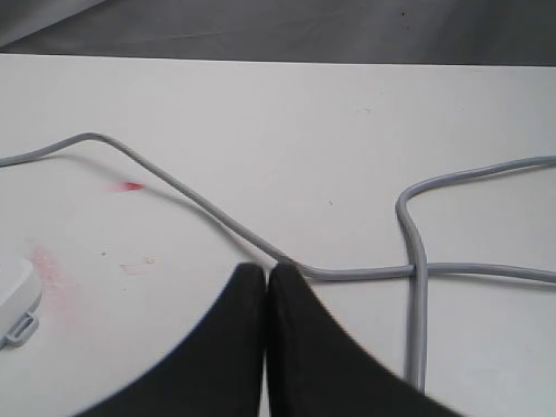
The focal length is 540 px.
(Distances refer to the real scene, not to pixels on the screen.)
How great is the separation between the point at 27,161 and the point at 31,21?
0.876 metres

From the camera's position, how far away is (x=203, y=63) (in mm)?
664

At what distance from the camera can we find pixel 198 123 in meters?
0.542

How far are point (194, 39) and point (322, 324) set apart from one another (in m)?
1.238

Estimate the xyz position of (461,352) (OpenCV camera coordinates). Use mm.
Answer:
(104, 81, 320)

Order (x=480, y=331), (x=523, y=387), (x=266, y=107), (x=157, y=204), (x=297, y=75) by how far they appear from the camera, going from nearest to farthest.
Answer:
1. (x=523, y=387)
2. (x=480, y=331)
3. (x=157, y=204)
4. (x=266, y=107)
5. (x=297, y=75)

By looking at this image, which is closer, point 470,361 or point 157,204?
point 470,361

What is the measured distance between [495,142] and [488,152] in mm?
20

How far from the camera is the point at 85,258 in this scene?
382 mm

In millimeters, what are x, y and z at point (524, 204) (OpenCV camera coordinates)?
(189, -3, 428)

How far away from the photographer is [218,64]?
2.167ft

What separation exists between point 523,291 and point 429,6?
0.970 metres

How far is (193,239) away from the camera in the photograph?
0.397 meters

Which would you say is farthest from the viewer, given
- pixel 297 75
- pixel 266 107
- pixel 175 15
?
pixel 175 15

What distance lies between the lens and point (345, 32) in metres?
1.231

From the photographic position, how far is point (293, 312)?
0.308 feet

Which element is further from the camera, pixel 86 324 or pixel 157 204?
pixel 157 204

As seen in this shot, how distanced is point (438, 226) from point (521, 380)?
13.0 centimetres

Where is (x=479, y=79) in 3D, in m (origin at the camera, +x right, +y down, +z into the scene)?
(0.224, -0.144, 0.612)

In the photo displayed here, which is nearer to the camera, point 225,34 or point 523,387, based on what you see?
point 523,387

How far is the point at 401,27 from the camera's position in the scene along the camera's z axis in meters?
1.207

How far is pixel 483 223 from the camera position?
0.410 meters

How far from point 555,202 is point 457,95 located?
0.631 feet
